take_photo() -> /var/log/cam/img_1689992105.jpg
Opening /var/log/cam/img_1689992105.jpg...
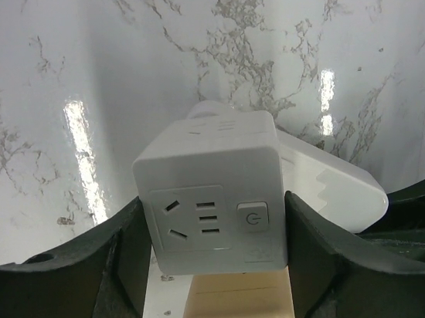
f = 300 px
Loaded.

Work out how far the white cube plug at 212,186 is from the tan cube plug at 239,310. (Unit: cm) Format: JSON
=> {"answer_cm": 7.3}
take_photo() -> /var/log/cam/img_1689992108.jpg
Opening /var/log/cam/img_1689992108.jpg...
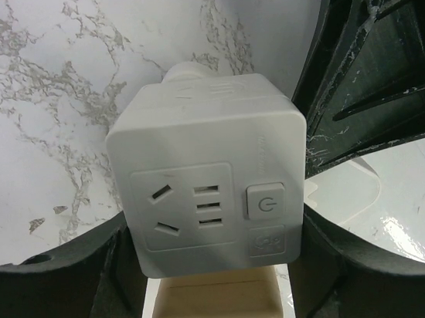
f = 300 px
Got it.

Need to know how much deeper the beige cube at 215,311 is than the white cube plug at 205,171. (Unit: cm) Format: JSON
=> {"answer_cm": 3.2}
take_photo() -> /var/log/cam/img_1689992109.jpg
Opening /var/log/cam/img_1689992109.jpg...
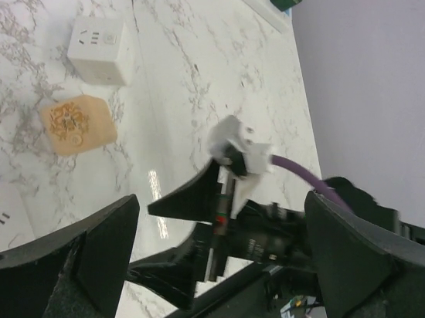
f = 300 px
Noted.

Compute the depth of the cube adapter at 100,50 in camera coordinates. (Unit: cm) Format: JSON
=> {"answer_cm": 35.3}
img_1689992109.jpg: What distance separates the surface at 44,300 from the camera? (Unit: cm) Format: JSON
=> {"answer_cm": 7.4}
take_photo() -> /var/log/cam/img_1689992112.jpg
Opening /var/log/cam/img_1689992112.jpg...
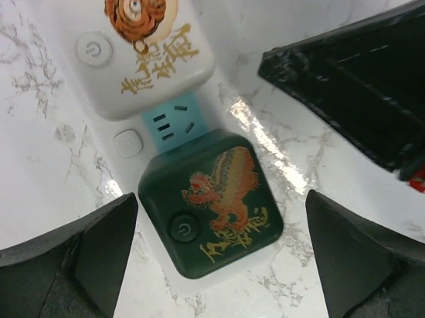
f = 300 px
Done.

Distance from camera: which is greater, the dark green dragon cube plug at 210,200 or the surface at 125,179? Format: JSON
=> {"answer": "surface at 125,179"}
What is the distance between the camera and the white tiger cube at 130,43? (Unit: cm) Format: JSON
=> {"answer_cm": 12.4}
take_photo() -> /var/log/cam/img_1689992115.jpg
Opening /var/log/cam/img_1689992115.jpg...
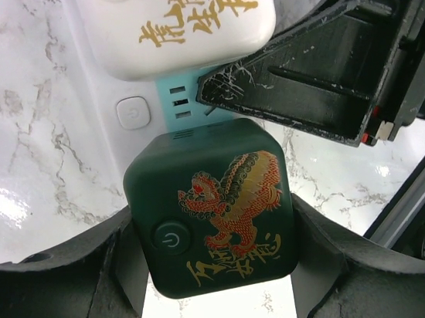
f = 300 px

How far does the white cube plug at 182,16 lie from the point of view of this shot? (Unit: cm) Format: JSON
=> {"answer_cm": 9.1}
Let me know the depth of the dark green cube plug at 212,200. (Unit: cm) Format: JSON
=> {"answer_cm": 10.2}
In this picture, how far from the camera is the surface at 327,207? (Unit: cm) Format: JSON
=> {"answer_cm": 26.9}
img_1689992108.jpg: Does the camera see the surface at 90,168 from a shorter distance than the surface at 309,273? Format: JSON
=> {"answer": false}
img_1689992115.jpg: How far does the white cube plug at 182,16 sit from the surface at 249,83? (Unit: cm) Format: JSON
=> {"answer_cm": 6.1}
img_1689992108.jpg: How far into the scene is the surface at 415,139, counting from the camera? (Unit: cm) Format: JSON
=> {"answer_cm": 13.6}
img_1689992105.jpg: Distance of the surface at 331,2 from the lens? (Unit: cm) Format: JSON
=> {"answer_cm": 20.5}
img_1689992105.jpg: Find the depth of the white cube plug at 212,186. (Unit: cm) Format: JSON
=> {"answer_cm": 11.9}
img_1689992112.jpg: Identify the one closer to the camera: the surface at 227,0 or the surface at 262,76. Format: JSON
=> {"answer": "surface at 262,76"}
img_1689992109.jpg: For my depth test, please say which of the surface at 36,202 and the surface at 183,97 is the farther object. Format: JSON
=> {"answer": "surface at 183,97"}
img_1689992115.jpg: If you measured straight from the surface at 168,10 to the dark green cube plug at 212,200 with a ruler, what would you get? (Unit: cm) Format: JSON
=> {"answer_cm": 6.1}
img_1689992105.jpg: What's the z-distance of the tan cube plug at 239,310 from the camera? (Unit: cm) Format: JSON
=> {"answer_cm": 15.0}
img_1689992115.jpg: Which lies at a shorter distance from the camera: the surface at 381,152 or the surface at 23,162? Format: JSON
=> {"answer": "surface at 23,162"}
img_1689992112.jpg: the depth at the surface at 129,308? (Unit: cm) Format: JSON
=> {"answer_cm": 24.0}
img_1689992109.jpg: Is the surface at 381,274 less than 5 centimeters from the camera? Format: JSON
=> {"answer": false}
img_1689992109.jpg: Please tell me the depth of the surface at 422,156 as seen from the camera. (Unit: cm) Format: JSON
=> {"answer_cm": 71.5}
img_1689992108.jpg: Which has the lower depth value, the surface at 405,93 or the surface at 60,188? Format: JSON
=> {"answer": "surface at 405,93"}
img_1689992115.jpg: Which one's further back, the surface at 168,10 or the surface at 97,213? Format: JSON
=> {"answer": "surface at 97,213"}
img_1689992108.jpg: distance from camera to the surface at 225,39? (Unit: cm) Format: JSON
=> {"answer_cm": 19.2}
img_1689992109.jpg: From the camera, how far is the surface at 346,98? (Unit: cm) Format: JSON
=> {"answer_cm": 82.5}
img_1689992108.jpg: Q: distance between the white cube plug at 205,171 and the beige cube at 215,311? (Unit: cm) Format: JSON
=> {"answer_cm": 6.9}
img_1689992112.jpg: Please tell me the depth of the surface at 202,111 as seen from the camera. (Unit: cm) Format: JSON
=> {"answer_cm": 21.8}
